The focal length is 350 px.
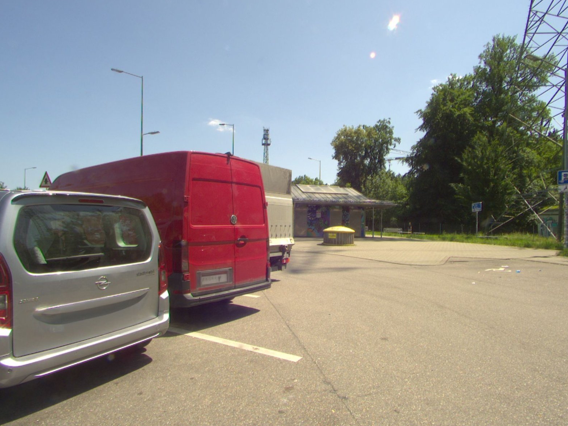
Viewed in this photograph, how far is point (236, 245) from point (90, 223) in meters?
2.52

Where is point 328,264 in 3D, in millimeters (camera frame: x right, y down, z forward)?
(1647, 1829, 12990)

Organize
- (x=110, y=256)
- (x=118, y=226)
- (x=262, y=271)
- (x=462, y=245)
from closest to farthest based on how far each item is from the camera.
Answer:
1. (x=110, y=256)
2. (x=118, y=226)
3. (x=262, y=271)
4. (x=462, y=245)

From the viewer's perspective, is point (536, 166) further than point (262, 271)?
Yes

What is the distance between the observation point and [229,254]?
17.8 feet

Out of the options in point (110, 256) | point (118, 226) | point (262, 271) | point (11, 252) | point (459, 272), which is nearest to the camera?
point (11, 252)

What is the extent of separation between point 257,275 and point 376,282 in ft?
14.1

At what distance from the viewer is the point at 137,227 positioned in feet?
12.9

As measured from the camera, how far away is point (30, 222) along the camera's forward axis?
301cm

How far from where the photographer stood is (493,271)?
35.9 ft

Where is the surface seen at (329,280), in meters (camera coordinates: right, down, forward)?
(1.22, 1.74, 9.47)

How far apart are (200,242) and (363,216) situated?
2655 centimetres

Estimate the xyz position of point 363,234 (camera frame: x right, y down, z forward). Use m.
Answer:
(6.81, 1.81, 30.32)

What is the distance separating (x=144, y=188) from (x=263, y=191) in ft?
6.28

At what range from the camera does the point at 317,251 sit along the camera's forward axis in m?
18.1

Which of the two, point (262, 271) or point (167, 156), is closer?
point (167, 156)

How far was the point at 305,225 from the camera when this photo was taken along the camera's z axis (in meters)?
29.4

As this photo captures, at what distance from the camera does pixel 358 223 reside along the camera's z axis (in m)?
30.3

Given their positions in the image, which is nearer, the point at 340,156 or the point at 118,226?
the point at 118,226

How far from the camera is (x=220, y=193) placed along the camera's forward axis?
5384mm

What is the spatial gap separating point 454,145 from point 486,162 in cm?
2268

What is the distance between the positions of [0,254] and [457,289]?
26.6 feet

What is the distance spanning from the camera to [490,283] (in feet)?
28.4
